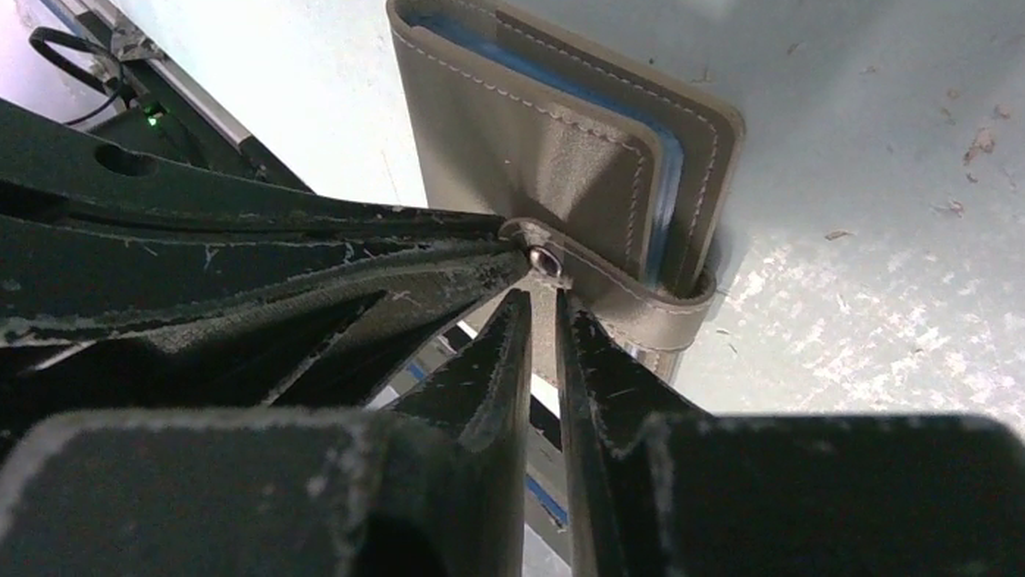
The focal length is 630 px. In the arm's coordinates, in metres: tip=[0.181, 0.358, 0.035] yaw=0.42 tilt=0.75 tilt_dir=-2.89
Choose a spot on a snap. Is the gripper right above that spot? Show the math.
Snap: at (549, 260)
Going straight down, the gripper lands at: (600, 251)
Error right in the image ≈ 0.000 m
Error up in the image ≈ 0.012 m
Image right, in the arm's axes = (cos(yaw), sin(yaw)) = (cos(0.42), sin(0.42)) = (0.913, 0.408)
Image up, in the arm's axes = (-sin(yaw), cos(yaw)) = (-0.408, 0.913)
Move = error right * image right + error up * image up = 0.000 * (0.913, 0.408) + 0.012 * (-0.408, 0.913) = (-0.005, 0.011) m
New position = tip + move = (0.181, 0.358) + (-0.005, 0.011) = (0.176, 0.369) m
Distance to move = sqrt((-0.005)^2 + 0.011^2) = 0.012 m
Lined up (within 0.02 m)? 0.012 < 0.02, so yes
